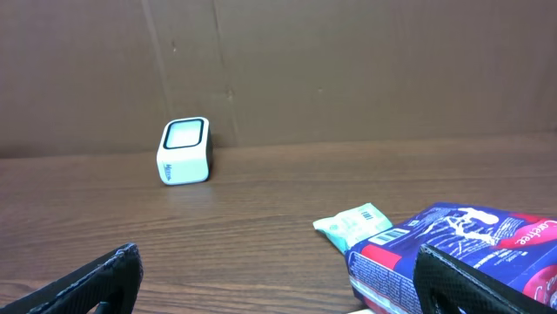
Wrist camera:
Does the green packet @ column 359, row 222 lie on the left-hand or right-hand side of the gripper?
right
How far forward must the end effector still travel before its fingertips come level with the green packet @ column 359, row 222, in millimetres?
215
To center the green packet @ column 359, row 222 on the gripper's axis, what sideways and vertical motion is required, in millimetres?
102 to the right, then 151 down
